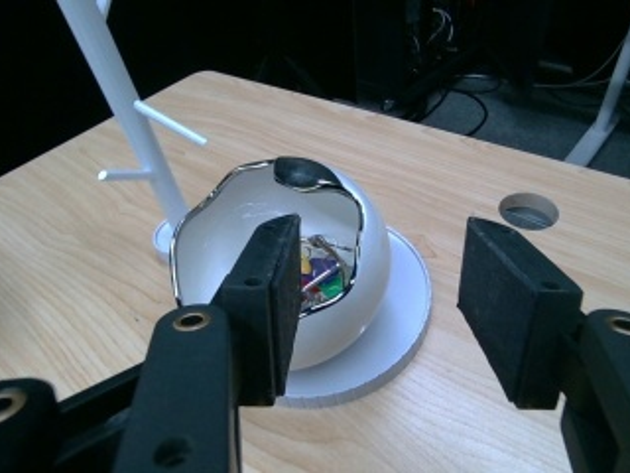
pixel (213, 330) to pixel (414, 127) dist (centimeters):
45.7
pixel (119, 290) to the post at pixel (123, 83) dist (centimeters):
17.1
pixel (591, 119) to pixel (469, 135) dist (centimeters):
46.4
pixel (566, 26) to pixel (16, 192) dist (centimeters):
202.8
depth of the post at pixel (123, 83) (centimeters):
29.6
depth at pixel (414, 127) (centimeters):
48.4
